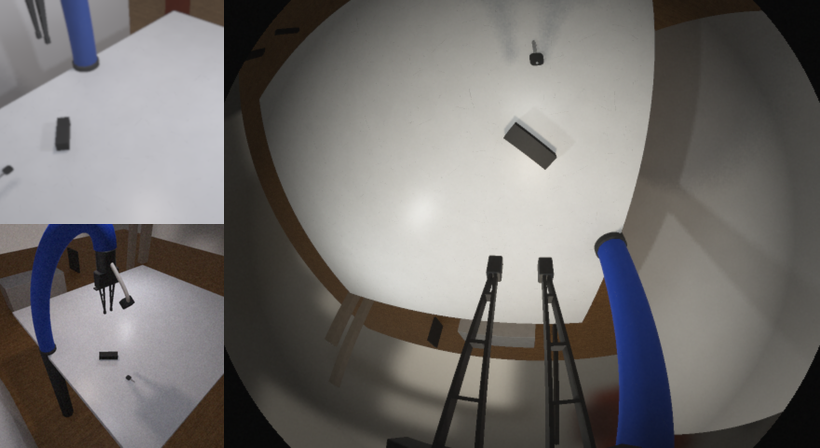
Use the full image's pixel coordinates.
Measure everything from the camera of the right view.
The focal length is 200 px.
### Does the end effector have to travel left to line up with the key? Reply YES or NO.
NO

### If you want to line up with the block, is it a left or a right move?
The answer is right.

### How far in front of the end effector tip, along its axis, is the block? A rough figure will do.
Around 26 cm to go.

